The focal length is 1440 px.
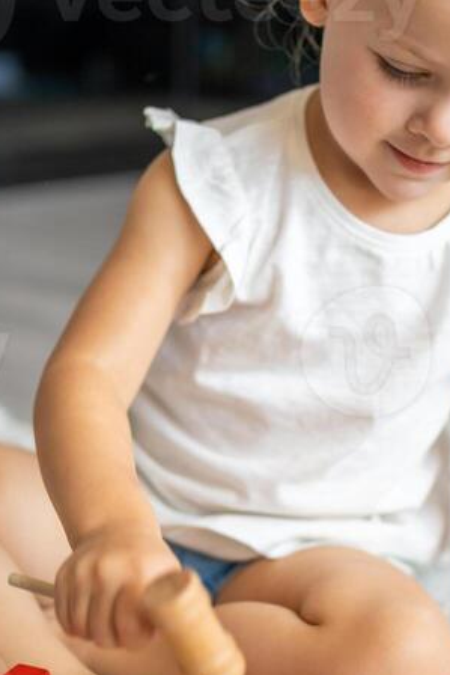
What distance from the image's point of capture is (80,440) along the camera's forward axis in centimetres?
65

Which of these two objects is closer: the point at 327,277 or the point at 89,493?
the point at 89,493

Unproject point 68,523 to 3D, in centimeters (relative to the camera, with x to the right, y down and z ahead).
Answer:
(-7, 8, 62)

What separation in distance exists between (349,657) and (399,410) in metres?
0.18

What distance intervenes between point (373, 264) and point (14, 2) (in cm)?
237

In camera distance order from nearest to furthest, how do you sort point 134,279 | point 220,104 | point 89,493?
point 89,493 < point 134,279 < point 220,104

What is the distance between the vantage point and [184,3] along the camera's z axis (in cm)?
329

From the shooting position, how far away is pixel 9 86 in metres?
3.04

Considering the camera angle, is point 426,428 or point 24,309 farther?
point 24,309

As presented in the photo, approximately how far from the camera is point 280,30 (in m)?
3.22

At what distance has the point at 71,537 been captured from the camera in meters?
0.61

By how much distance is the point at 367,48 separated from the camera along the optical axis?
699 millimetres

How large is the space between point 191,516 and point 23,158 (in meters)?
2.24

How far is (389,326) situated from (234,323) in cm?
9

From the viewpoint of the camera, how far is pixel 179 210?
2.57 feet

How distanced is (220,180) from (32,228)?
173cm

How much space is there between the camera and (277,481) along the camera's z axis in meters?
0.83

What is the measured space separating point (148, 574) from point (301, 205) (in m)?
0.33

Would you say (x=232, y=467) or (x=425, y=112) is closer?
(x=425, y=112)

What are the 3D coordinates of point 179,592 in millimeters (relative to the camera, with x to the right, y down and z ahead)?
(-16, 88, 492)

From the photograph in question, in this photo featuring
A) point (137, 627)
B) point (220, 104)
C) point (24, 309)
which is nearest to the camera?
point (137, 627)

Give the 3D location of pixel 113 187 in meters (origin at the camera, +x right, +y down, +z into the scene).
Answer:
(-0.23, -0.32, 3.04)

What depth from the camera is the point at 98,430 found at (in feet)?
2.17
